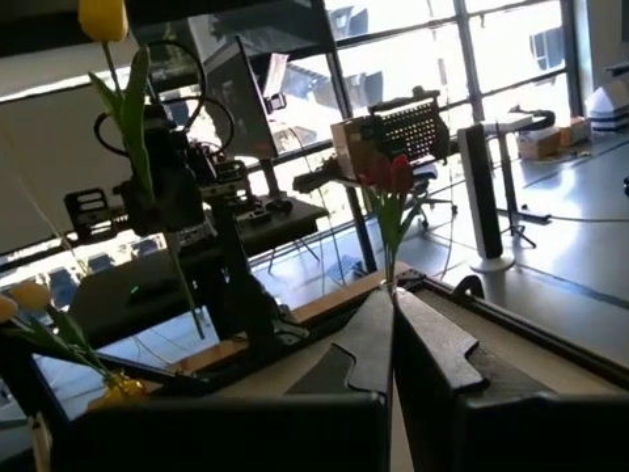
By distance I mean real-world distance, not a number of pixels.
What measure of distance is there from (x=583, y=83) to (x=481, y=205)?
136.45 inches

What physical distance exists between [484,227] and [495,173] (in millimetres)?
1120

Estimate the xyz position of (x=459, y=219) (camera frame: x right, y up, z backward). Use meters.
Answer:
(1.284, 0.145, -3.649)

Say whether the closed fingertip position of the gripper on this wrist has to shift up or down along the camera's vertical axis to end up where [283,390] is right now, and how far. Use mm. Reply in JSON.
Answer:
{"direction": "down", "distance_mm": 251}

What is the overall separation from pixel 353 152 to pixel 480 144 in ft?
2.614

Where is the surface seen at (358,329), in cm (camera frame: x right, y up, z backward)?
(0.8, -1.8, -8.0)

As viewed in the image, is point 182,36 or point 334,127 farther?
point 182,36

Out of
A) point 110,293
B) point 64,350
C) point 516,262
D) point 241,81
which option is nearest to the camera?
point 64,350

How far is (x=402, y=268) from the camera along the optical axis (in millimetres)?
1032

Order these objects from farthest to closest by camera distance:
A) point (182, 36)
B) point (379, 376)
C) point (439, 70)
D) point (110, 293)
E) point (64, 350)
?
point (439, 70), point (182, 36), point (110, 293), point (64, 350), point (379, 376)

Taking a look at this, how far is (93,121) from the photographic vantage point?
3.093 m

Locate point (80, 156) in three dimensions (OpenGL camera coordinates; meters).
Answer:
(-1.591, 0.544, -3.071)

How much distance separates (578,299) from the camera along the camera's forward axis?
6.856 feet

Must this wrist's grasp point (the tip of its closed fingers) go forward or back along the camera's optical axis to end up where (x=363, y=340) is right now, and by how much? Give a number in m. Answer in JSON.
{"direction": "back", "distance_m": 0.033}

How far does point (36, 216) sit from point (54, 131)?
1.900 ft

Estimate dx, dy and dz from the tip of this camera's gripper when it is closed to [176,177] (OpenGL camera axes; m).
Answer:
(-0.169, 0.081, -0.367)

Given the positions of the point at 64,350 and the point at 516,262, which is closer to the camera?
the point at 64,350

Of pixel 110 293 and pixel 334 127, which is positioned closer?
pixel 110 293

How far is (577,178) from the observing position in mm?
3737

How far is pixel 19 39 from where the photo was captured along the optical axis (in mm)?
3171

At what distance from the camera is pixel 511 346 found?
66.6 centimetres

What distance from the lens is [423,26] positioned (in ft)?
13.579

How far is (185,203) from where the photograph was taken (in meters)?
0.471

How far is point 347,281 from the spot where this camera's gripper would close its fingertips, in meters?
3.028

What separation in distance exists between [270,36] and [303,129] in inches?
33.07

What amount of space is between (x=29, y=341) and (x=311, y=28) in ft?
12.351

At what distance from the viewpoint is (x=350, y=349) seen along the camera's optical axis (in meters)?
0.071
